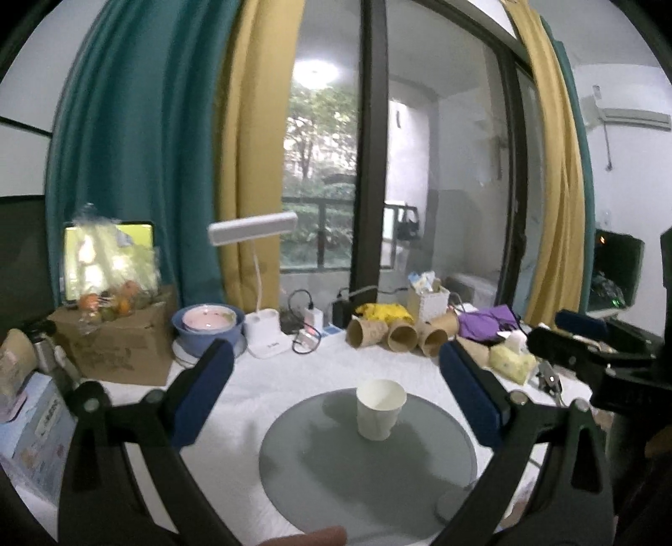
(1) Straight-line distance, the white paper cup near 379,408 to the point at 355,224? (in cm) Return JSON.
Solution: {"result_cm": 56.6}
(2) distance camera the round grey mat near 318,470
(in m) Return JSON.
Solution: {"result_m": 0.268}
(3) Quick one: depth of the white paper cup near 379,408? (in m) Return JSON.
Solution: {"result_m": 0.296}
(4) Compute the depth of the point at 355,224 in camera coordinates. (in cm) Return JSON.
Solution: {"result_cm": 76.4}
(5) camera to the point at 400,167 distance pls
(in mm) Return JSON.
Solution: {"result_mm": 750}
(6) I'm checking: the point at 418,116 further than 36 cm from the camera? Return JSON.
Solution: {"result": true}
